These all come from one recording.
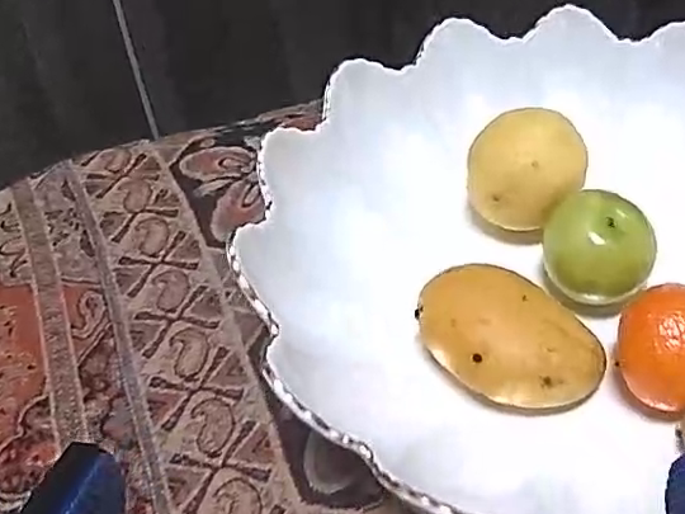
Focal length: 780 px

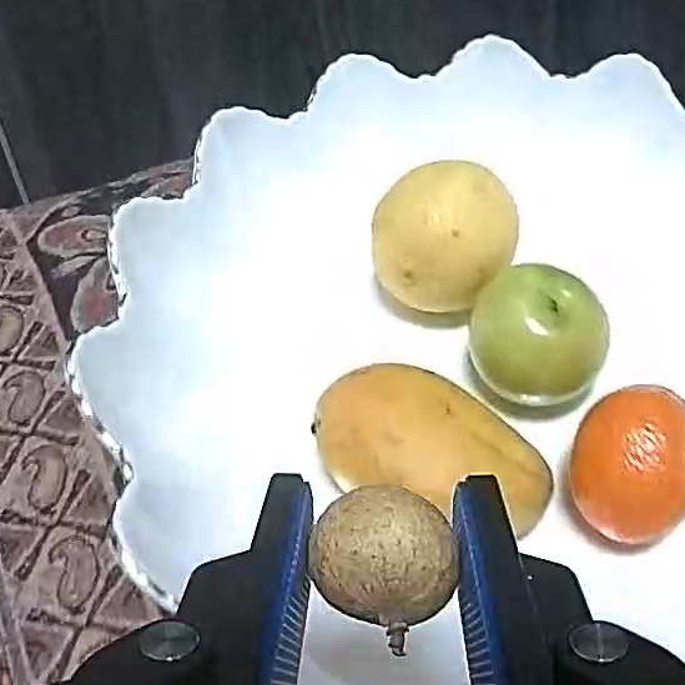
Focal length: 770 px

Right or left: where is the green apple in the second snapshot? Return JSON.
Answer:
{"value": "right"}
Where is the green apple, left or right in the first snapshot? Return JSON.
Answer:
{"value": "right"}
